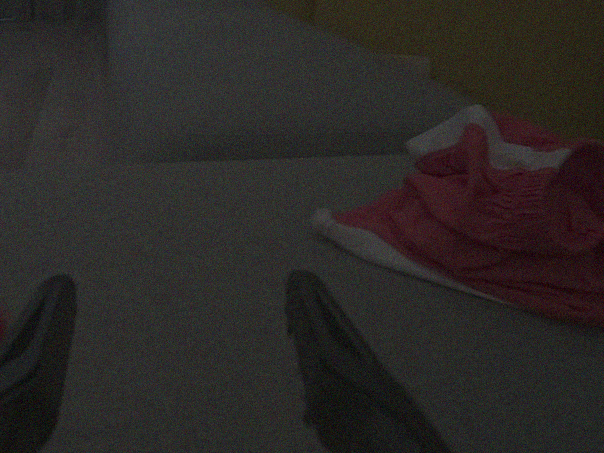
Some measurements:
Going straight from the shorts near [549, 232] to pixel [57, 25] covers 3.607 m.
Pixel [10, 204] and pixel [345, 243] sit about 0.249 m from each other.
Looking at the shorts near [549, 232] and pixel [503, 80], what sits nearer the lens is the shorts near [549, 232].
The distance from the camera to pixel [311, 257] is 0.353 m.
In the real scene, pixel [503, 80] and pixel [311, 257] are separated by 0.745 m, point to point.
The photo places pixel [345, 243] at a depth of 0.367 m.
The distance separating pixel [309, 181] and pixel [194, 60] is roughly 0.560 m.
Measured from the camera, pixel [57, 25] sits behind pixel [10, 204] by 2.854 m.
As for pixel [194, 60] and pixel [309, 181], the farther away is pixel [194, 60].
